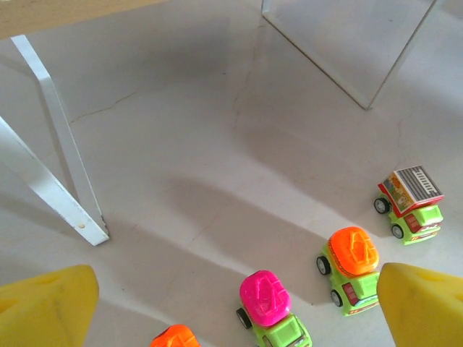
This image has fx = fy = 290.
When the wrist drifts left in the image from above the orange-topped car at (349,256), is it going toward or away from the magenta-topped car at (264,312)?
Toward
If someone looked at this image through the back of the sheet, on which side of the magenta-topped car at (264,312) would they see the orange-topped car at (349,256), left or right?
Left
